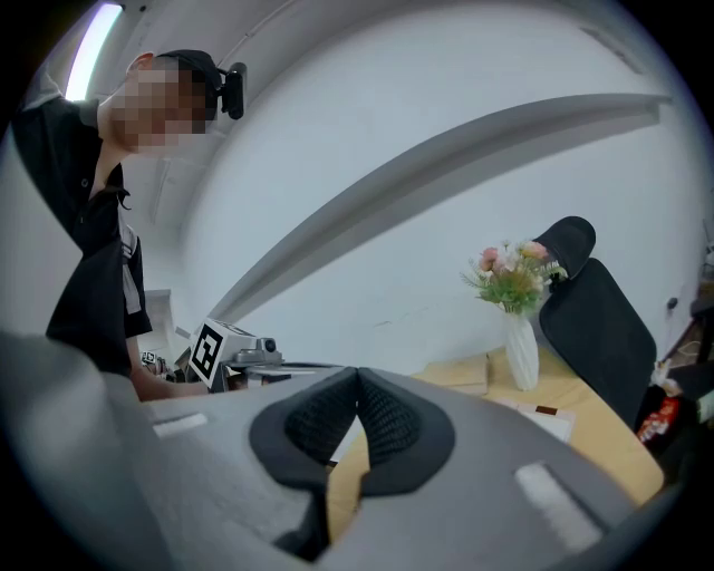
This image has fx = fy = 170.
- I wonder if point <212, 252> is further away from the camera than point <425, 138>.
- Yes.
- From this vantage point, how far off is point <442, 375> in m?
- About 0.483 m.
- Can you estimate how far point <304, 355> is from point <425, 138> in m?
- About 1.195 m.
- Which one is more distant from the lens: point <215, 299> or point <443, 184>?
- Point <215, 299>.
- Point <358, 205> closer than point <304, 355>?
- Yes.
- Find the real distance, not the image one, between point <442, 375> and point <212, 252>. In m, please.
- About 1.797 m.
